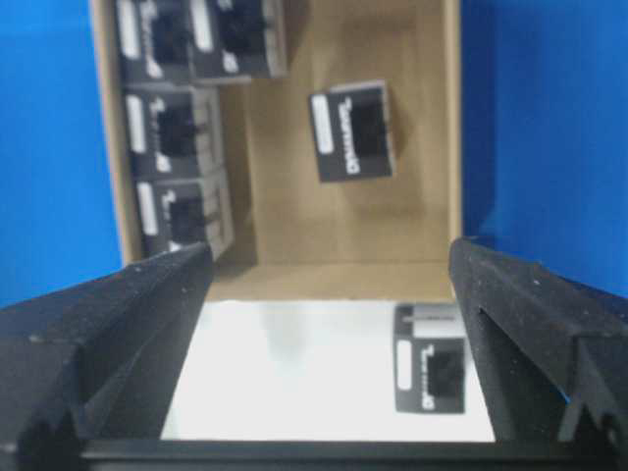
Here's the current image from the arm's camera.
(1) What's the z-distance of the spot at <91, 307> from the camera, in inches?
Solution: 4.1
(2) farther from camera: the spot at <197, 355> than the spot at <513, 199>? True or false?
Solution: True.
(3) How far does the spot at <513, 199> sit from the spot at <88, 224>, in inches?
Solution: 12.6
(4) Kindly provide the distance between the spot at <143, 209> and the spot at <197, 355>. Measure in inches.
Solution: 5.7
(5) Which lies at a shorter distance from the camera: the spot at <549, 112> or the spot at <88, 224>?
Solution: spot at <549, 112>
